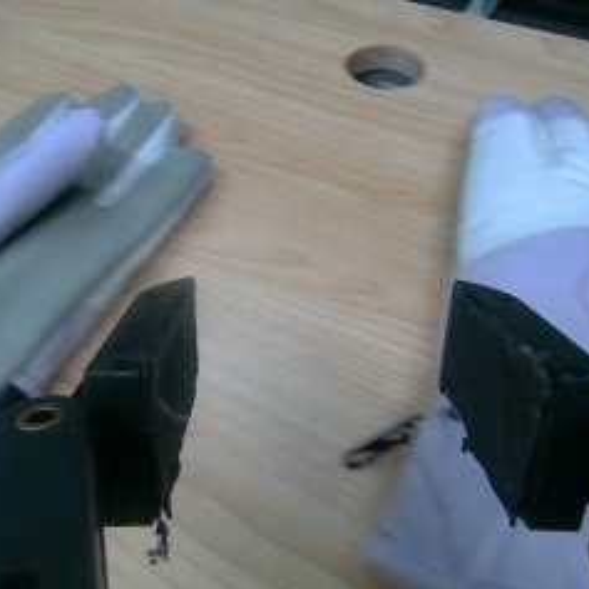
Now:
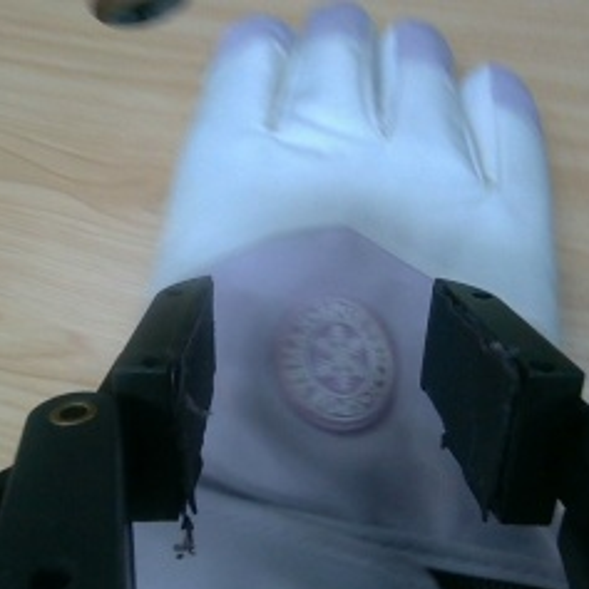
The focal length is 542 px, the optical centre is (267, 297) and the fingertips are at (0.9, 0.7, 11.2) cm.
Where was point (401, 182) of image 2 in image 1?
out of view
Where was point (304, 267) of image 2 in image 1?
[587, 246]
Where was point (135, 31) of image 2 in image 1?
[382, 91]
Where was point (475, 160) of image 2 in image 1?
out of view
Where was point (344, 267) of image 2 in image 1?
out of view
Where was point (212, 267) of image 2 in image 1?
[518, 241]
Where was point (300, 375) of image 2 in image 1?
out of view
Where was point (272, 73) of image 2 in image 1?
[532, 134]
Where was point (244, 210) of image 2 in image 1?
[540, 210]
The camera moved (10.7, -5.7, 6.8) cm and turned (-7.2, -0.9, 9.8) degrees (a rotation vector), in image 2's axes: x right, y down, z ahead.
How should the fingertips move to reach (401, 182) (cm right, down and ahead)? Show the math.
Match in image 1: out of view, so can't triangulate
Depth ≈ 13.7 cm
Right of the camera = (x − centre x) × depth / focal length = (401 − 267) × 13.7 / 542 = 3.4 cm
Down from the camera = (y − centre y) × depth / focal length = (182 − 297) × 13.7 / 542 = -2.9 cm
From the fingertips = (right, down, depth) − fingertips = (3.4, -2.9, 13.7) − (0.9, 0.7, 11.2) = (2.5, -3.6, 2.5) cm
Between the fingers? no
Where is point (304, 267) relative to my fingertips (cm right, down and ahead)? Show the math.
Match in image 1: (587, 246)
Lens distortion: small
With the camera's turn undone = (587, 246) rotated by (7.2, 0.9, -9.8) degrees = (587, 119)
Parallax in x = 587 − 304 = 283 px
Pixels from centre = 587 − 267 = 320 px
Depth = (focal length × move right − pixels from centre × move ahead) / parallax = (542 × 10.7 − 320 × 6.8) / 283 = (5799.4 − 2176) / 283 = 3623.4 / 283 = 12.8 cm
Right of the camera = (x − centre x) × depth / focal length = (304 − 267) × 12.8 / 542 = 0.9 cm
Down from the camera = (y − centre y) × depth / focal length = (267 − 297) × 12.8 / 542 = -0.7 cm
From the fingertips = (right, down, depth) − fingertips = (0.9, -0.7, 12.8) − (0.9, 0.7, 11.2) = (0.0, -1.4, 1.6) cm
Between the fingers? no
